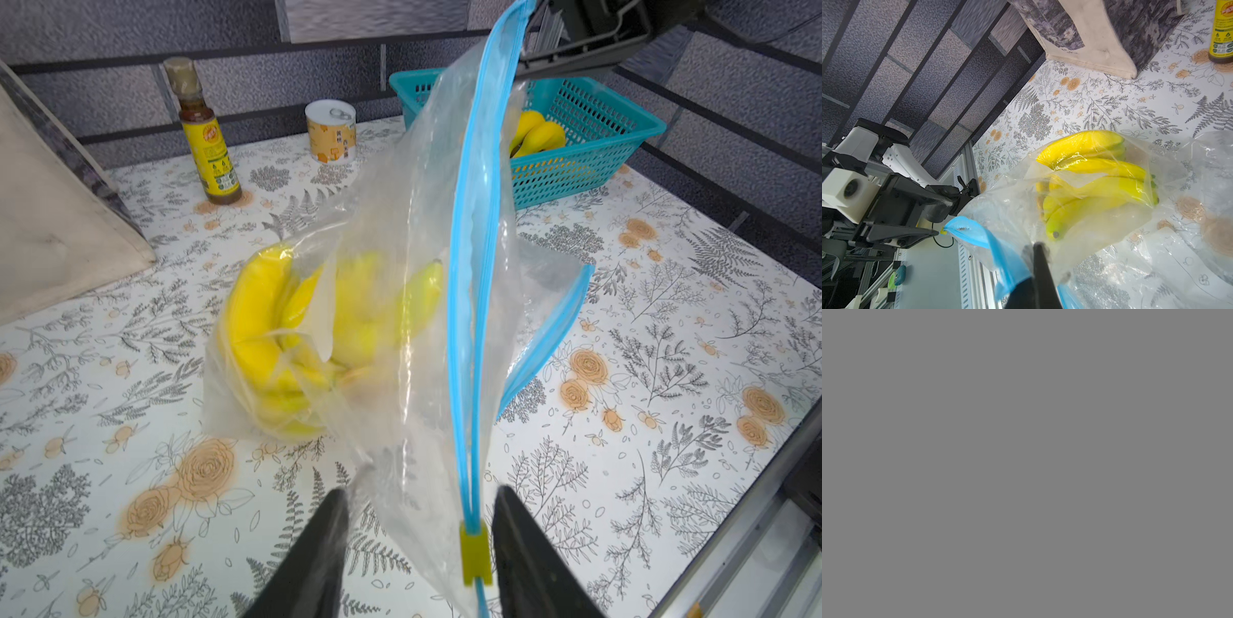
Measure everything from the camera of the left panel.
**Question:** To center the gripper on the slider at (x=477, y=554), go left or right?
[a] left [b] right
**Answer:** b

